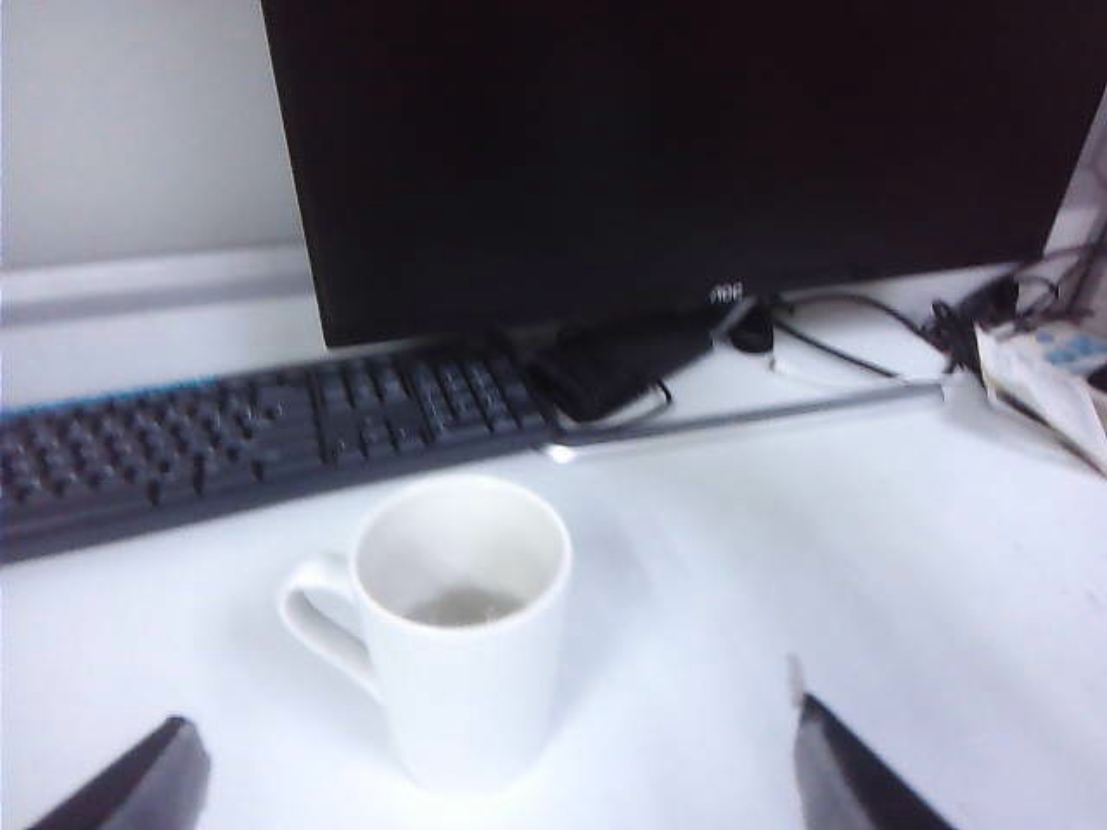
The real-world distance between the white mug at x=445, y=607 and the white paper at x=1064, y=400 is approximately 530 mm.
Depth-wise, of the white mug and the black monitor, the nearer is the white mug.
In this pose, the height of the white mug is 122 mm.
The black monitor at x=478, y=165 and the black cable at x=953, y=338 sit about 459 mm from each other.
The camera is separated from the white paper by 626 mm.
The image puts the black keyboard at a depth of 469 mm.
